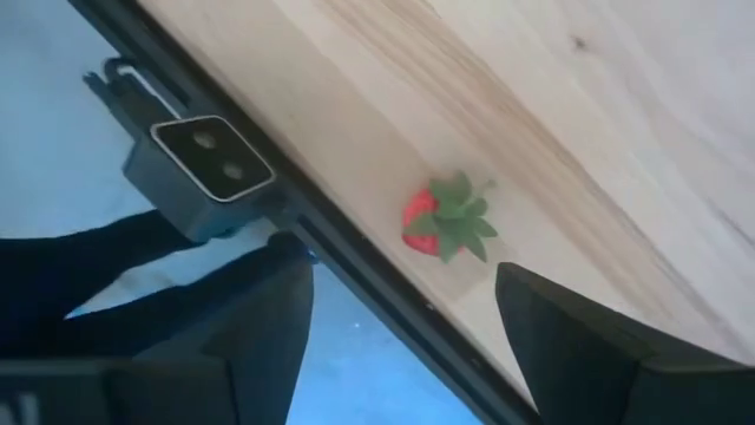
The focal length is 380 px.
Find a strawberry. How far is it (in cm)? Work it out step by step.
Location: (446, 226)
Endpoints: (402, 217), (481, 217)
Span in the image = 481 - 402 = 79 px
Physical span ~ 3.1 cm
Distance from the camera = focal length * physical span / span in the image = 380 * 3.1 / 79 = 14.9 cm
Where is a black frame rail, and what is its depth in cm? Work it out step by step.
Location: (192, 93)
Endpoints: (290, 225), (322, 194)
Span in the image = sqrt((322 - 290)**2 + (225 - 194)**2) = 45 px
Physical span ~ 2.3 cm
Distance from the camera = focal length * physical span / span in the image = 380 * 2.3 / 45 = 19.4 cm
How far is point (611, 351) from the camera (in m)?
0.064
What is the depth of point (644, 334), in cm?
6.3
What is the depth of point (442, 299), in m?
0.194
